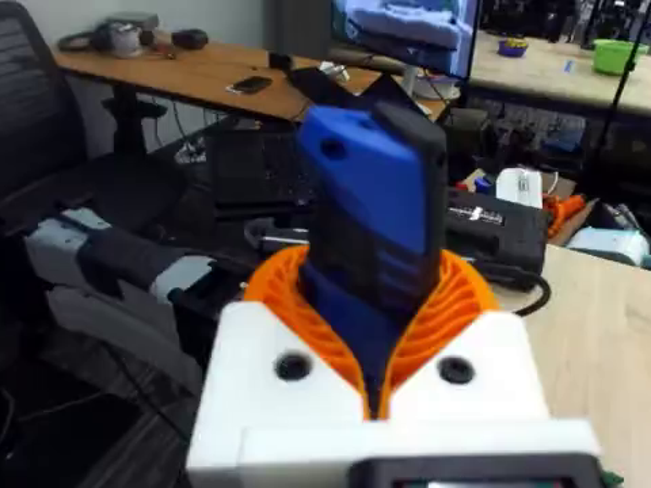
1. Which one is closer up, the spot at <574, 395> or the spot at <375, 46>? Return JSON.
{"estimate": "spot at <574, 395>"}
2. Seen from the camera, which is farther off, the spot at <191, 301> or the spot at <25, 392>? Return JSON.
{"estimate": "spot at <25, 392>"}
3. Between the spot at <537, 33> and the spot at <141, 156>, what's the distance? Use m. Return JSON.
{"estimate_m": 2.9}
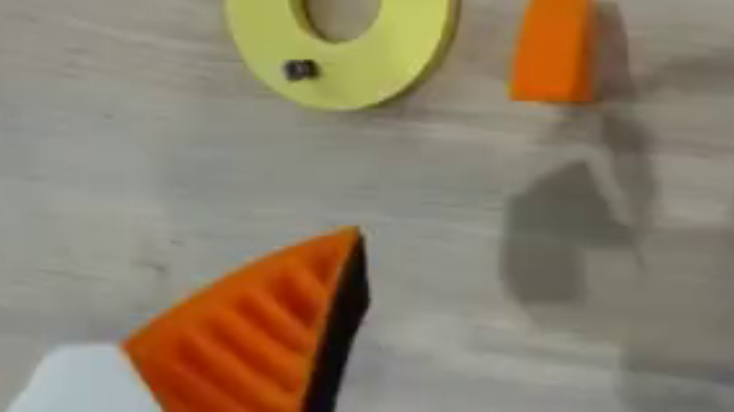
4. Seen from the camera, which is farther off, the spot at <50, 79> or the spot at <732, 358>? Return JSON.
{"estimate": "spot at <50, 79>"}
